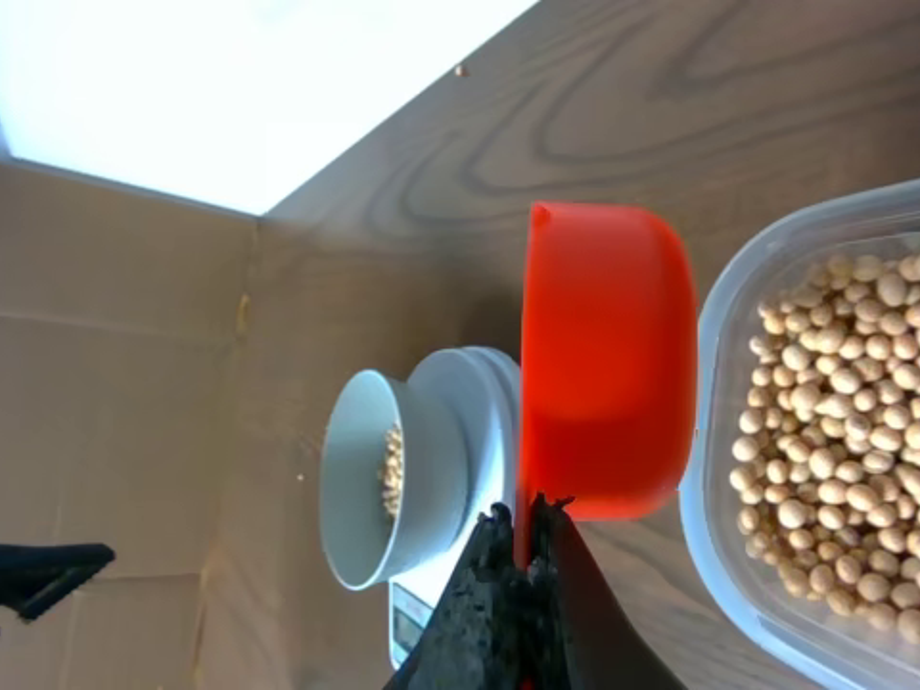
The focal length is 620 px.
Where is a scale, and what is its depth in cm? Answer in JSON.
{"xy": [466, 376], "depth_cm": 35.3}
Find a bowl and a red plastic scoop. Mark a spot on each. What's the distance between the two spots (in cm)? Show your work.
Bowl: at (432, 489), depth ≈ 31.1 cm
Red plastic scoop: at (608, 344), depth ≈ 11.3 cm
Offset in the image plane ≈ 9.2 cm
Depth offset = 31.1 - 11.3 = 19.8 cm
Straight-line distance = sqrt(offset in the image plane^2 + depth offset^2) = sqrt(9.2^2 + 19.8^2) = 21.8 cm
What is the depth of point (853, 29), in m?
0.233
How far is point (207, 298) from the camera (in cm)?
102.1
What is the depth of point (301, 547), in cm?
65.4
